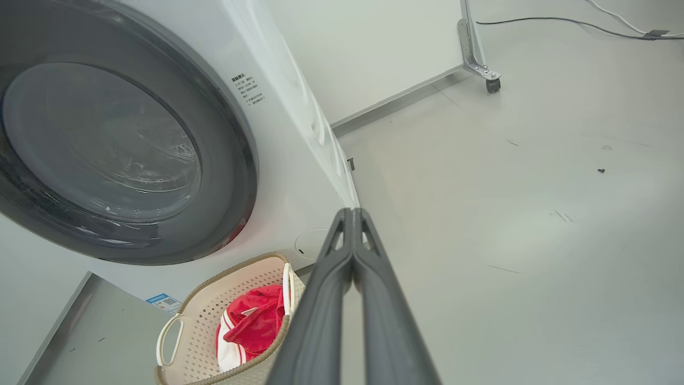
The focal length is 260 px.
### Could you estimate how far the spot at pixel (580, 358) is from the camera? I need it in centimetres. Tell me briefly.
The z-distance from the camera to the spot at pixel (580, 358) is 34 cm.

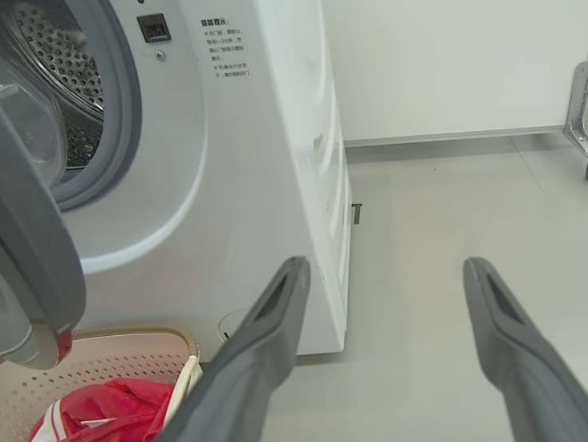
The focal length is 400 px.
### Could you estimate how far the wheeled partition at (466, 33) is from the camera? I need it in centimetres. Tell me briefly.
The z-distance from the camera to the wheeled partition at (466, 33) is 81 cm.

